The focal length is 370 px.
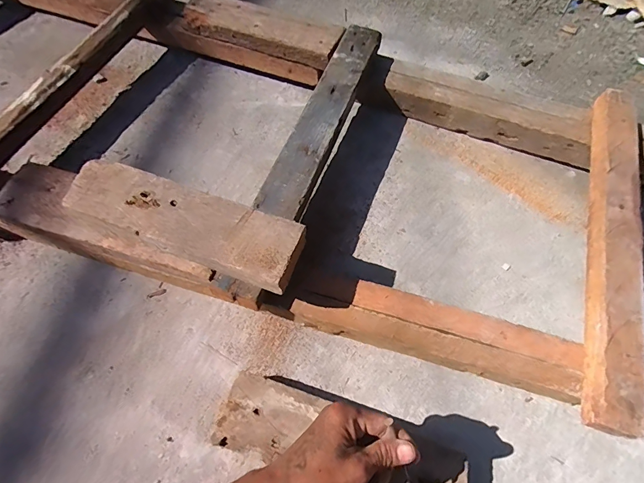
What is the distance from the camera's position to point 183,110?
71.0 cm

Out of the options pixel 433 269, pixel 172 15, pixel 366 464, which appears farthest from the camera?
pixel 172 15

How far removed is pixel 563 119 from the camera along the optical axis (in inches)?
26.38

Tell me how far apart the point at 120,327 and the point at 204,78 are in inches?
20.98

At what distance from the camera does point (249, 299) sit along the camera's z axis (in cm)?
44.1

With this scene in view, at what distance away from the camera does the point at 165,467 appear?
422 mm

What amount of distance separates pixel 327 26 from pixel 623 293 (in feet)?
2.163

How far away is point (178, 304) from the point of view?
0.519 m

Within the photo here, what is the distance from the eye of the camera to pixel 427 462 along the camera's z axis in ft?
1.328

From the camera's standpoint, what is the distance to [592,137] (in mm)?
639

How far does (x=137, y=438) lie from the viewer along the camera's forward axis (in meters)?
0.434

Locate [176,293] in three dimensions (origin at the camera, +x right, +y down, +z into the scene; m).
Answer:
(-0.207, 0.074, 0.526)

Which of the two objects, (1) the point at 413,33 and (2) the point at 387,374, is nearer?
(2) the point at 387,374

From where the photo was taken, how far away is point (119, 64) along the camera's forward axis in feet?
2.575

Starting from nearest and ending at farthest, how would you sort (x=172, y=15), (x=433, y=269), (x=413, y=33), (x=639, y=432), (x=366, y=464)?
(x=366, y=464), (x=639, y=432), (x=433, y=269), (x=172, y=15), (x=413, y=33)

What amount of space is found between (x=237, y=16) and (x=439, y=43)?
48.0cm

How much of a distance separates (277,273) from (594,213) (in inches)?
18.86

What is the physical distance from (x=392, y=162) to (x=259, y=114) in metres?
0.277

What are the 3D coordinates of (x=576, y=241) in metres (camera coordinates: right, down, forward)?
(0.425, 0.000, 0.618)

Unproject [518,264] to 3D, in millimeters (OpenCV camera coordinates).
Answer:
(314, 37, 590)

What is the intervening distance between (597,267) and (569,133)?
284 millimetres

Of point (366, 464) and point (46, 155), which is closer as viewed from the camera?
point (366, 464)

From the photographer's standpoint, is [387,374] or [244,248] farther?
[387,374]
